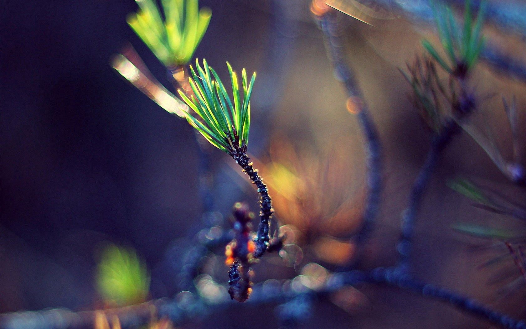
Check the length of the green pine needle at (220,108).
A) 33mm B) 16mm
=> A)
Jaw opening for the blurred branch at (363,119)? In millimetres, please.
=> 7mm
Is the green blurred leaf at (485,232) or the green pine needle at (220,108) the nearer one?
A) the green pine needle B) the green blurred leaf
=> A)
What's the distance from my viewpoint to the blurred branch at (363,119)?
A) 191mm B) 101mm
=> A)
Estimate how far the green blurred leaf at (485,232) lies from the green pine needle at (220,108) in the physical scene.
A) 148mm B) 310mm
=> A)
